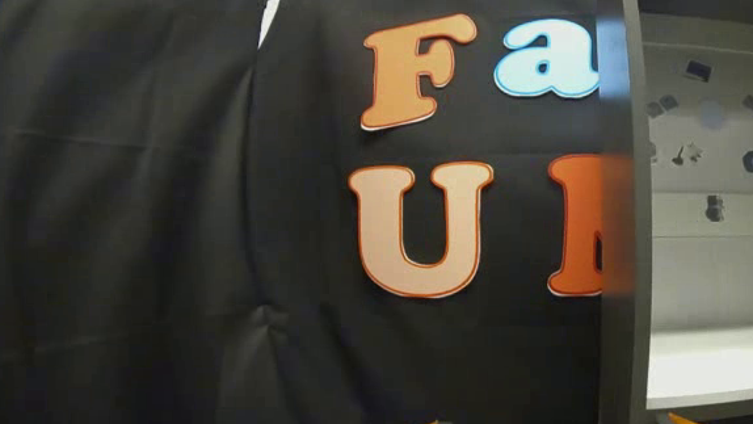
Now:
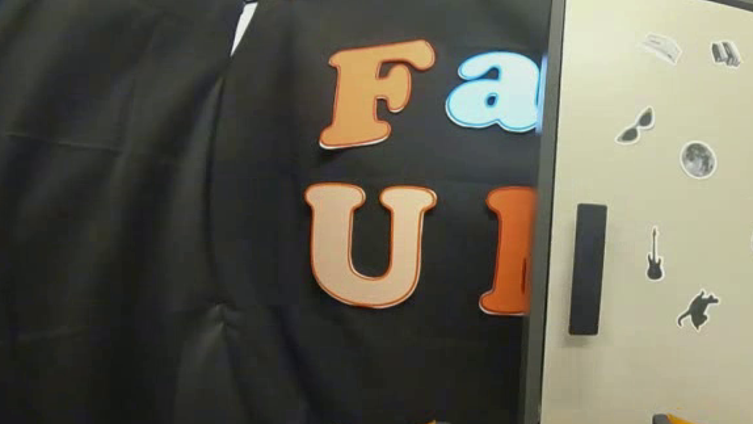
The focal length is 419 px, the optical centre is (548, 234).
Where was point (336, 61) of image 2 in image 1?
[371, 42]
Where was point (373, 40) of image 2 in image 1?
[408, 18]
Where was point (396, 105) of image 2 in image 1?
[440, 80]
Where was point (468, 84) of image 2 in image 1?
[516, 53]
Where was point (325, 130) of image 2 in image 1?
[366, 112]
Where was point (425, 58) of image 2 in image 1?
[466, 31]
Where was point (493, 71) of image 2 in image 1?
[541, 39]
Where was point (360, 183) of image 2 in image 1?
[407, 163]
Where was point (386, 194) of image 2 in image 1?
[437, 173]
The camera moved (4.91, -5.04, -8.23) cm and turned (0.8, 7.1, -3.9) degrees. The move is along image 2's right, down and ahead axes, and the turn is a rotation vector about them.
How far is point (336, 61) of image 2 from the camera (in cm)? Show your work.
Same point in image 1: (371, 42)
Lens distortion: too large to triangulate
Depth by eye ≈ 93.1 cm
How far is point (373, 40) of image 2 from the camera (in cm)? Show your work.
Same point in image 1: (408, 18)
Lens distortion: too large to triangulate
Depth by eye ≈ 95.5 cm
